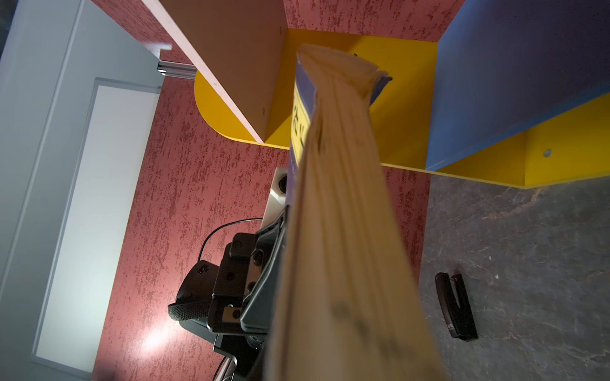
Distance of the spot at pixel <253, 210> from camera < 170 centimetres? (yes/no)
Yes.

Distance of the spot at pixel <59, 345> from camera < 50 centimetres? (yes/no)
No.

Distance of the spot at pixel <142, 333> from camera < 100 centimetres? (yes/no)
Yes.

